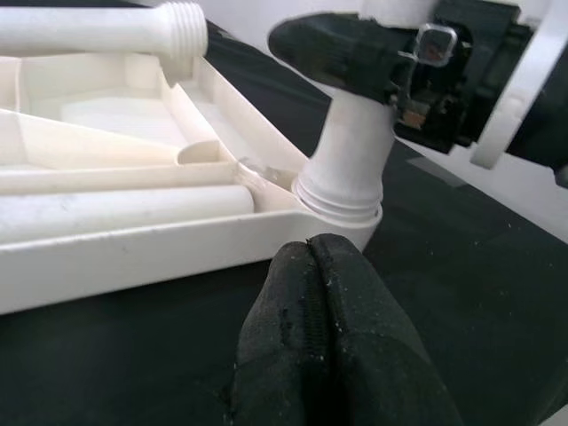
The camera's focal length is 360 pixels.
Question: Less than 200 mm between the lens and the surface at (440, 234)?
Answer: no

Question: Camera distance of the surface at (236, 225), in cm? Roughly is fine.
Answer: 20 cm

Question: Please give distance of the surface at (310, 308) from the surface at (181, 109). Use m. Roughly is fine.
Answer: 0.30 m

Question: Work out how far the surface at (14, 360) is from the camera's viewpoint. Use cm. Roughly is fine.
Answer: 15 cm

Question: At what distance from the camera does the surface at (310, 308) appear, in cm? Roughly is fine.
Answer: 7 cm

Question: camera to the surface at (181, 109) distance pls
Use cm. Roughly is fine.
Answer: 33 cm

